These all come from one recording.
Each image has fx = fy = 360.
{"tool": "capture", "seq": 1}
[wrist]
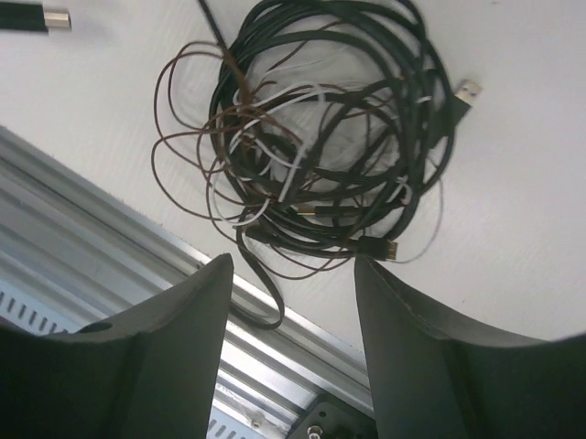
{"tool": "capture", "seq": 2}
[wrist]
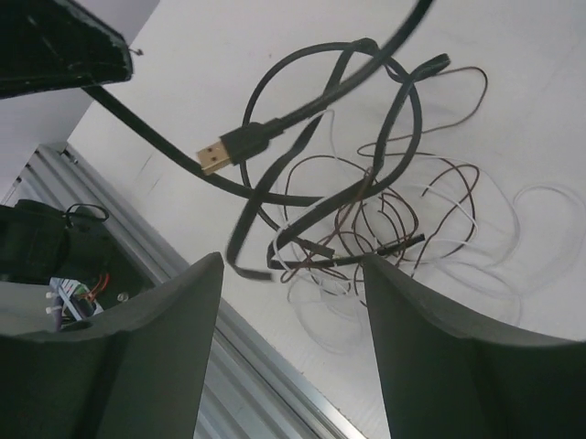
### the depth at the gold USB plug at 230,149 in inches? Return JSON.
{"value_in": 6.1}

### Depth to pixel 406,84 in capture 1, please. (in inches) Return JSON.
{"value_in": 9.3}

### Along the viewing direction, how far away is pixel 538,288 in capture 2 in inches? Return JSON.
{"value_in": 10.7}

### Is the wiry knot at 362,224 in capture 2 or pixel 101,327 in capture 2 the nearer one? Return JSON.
{"value": "pixel 101,327 in capture 2"}

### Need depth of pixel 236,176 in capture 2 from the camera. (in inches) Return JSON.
{"value_in": 16.9}

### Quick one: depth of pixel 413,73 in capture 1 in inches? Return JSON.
{"value_in": 9.2}

